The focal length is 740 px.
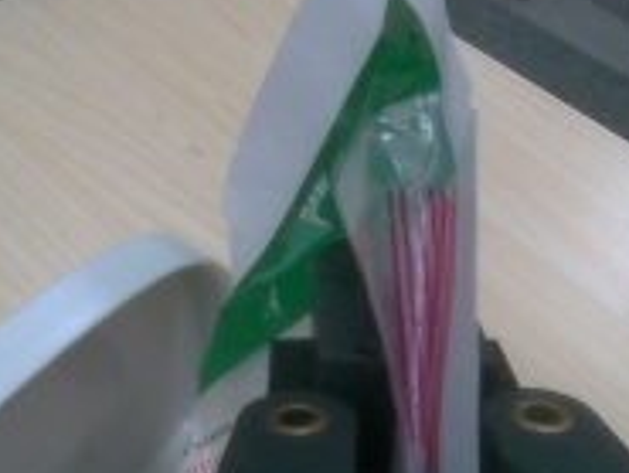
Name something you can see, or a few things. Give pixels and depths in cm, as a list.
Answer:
- white round bowl (45, 433): 12.3 cm

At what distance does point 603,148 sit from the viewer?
17.23 inches

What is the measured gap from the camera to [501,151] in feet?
1.391

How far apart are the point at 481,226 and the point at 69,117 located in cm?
22.9

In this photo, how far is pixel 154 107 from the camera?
16.38 inches

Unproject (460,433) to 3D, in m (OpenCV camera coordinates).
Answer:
(0.014, 0.019, 0.070)

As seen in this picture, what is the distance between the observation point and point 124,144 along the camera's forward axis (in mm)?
394

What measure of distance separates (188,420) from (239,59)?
0.314 m

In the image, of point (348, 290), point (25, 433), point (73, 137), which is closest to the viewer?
point (348, 290)

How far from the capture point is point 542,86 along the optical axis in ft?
5.221

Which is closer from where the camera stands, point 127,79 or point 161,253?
point 161,253

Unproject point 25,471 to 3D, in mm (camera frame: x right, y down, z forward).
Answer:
(-49, 40, 124)

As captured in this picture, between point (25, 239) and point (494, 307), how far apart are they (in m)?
0.224

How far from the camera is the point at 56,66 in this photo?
427 mm

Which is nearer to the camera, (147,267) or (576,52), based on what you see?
(147,267)

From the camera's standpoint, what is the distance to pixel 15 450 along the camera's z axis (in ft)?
0.382

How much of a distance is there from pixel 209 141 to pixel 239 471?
350 millimetres

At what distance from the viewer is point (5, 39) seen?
438mm
